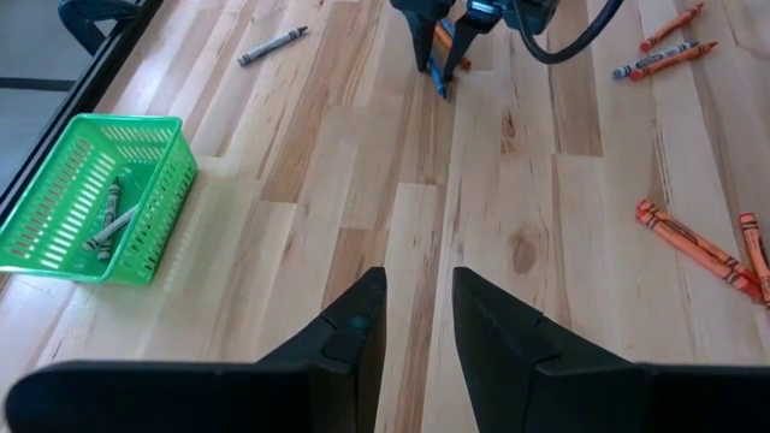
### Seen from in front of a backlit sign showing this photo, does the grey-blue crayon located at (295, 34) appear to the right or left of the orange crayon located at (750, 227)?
left

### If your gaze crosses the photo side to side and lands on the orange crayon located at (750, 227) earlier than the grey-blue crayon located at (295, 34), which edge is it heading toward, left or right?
left

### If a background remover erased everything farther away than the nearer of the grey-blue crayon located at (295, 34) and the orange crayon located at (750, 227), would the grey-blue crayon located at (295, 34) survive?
no

